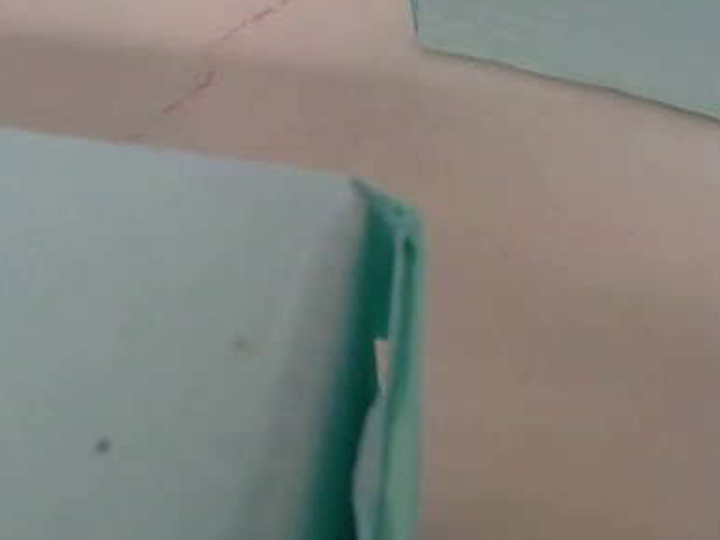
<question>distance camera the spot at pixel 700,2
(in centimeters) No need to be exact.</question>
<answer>approx. 12 centimeters</answer>
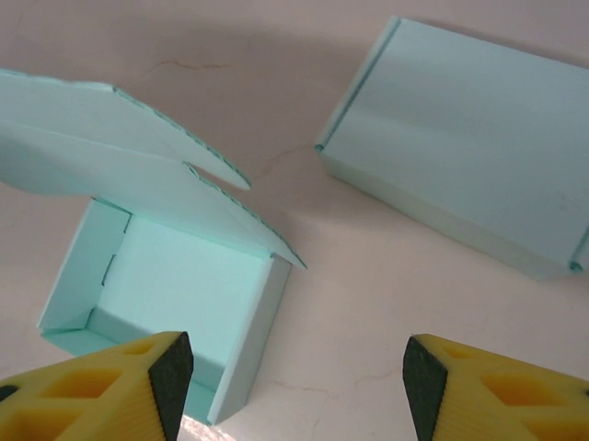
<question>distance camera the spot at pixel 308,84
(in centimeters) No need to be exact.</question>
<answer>approx. 28 centimeters</answer>
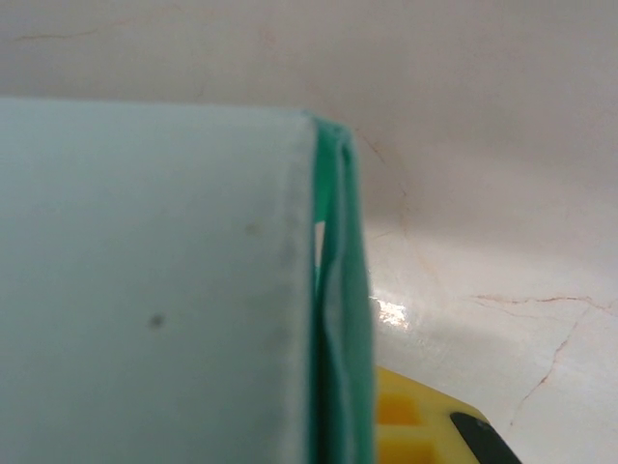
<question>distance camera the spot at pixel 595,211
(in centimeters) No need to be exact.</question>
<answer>approx. 12 centimeters</answer>
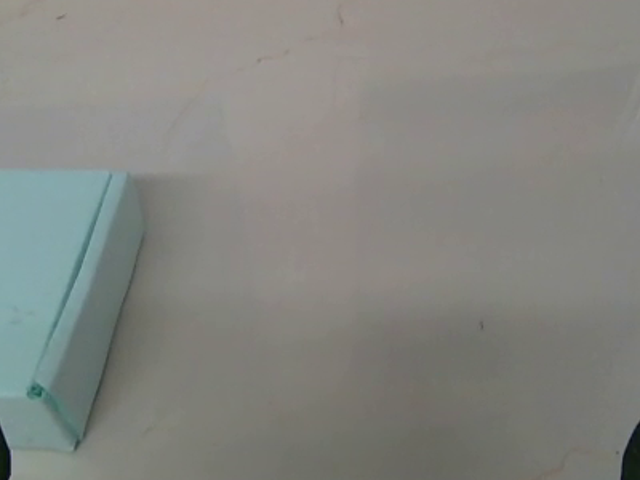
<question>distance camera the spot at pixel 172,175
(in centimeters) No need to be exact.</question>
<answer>approx. 32 centimeters</answer>
